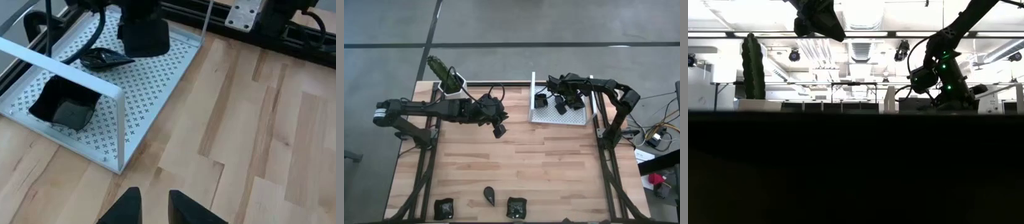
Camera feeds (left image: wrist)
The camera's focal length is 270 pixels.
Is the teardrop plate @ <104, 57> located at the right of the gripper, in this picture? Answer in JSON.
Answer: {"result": false}
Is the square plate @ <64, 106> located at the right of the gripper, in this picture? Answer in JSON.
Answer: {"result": false}
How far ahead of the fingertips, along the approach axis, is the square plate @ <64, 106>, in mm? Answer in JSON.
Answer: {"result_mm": 325}
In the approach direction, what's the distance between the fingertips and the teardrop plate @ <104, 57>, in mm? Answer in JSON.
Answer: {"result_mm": 399}
